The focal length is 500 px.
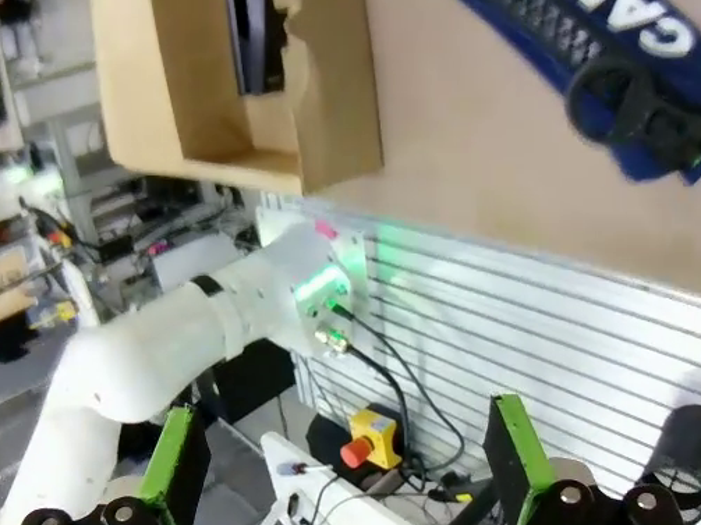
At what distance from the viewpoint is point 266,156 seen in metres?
0.490

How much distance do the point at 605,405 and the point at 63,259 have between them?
7.356 feet

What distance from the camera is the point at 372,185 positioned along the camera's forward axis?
43.5 cm

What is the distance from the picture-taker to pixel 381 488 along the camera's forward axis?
767 millimetres

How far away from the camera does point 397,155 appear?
39.9 centimetres

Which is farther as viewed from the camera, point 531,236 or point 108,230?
point 108,230

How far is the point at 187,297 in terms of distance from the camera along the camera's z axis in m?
0.607

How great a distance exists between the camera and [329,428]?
0.907 meters

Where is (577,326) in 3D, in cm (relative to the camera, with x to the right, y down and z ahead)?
(23.8, 6.4, 49.5)

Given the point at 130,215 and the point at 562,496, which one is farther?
the point at 130,215

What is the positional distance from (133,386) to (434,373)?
1.284 feet

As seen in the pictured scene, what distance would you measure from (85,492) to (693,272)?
61.5 centimetres

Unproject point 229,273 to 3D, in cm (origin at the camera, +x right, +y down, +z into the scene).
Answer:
(-15.9, 1.4, 65.6)

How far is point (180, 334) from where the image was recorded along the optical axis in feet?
1.864

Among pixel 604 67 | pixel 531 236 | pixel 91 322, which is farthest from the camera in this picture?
pixel 91 322

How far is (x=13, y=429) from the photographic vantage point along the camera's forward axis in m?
3.830

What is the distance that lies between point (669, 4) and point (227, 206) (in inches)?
92.31

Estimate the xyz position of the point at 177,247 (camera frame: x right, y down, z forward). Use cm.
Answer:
(-79.0, -7.5, 224.6)

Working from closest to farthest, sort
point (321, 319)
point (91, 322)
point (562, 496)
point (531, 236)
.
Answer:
point (562, 496), point (531, 236), point (321, 319), point (91, 322)

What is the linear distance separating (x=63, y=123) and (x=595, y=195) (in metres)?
2.036

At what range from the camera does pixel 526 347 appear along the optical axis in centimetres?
55.4

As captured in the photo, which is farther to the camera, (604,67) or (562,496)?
(604,67)

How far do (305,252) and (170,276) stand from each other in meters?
1.703
